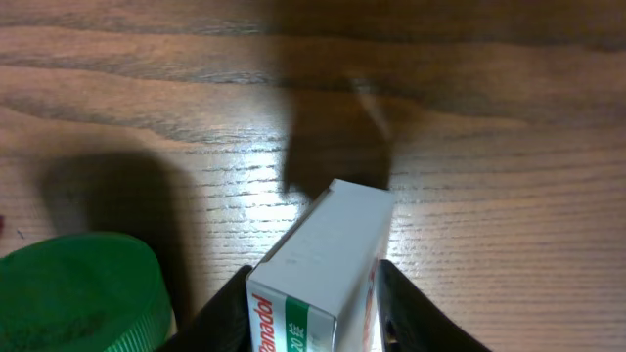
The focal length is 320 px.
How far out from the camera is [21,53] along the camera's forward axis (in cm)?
10.0

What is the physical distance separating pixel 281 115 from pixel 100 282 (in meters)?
0.082

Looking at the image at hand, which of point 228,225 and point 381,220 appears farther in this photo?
point 228,225

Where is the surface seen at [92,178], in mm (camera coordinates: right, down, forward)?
(-82, 1, 119)

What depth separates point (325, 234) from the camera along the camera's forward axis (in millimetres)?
86

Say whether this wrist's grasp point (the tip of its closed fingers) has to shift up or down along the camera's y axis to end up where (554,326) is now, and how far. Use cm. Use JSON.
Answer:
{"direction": "down", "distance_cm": 2.9}

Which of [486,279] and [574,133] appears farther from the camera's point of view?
[486,279]

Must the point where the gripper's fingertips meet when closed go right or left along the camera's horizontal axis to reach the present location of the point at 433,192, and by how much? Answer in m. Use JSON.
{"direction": "right", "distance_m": 0.043}

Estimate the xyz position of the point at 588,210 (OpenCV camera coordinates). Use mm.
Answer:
(94, 12, 107)

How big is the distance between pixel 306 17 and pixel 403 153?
51mm

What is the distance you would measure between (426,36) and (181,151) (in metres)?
0.086

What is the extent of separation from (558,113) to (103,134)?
0.147 m

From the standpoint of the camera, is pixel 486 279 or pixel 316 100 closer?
pixel 316 100

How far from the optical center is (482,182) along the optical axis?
0.105m

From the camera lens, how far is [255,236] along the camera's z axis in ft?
0.410

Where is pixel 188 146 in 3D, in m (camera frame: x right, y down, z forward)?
(-0.042, -0.010, 0.109)

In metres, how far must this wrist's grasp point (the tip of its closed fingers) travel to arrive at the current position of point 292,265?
0.023

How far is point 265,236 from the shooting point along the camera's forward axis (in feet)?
0.409

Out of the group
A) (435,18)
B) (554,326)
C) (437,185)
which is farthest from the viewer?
(554,326)

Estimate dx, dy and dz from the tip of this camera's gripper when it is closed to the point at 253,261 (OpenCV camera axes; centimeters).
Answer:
(-2.3, 0.1, 3.6)

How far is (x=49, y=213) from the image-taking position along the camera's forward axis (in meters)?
0.129

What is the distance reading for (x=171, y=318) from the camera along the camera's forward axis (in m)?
0.122

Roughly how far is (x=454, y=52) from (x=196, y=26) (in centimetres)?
7.4

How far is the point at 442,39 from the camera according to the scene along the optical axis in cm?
8.7

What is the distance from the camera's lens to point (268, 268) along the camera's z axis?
2.99 inches

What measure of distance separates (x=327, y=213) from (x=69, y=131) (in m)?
0.095

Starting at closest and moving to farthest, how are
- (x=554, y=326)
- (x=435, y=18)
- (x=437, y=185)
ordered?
1. (x=435, y=18)
2. (x=437, y=185)
3. (x=554, y=326)
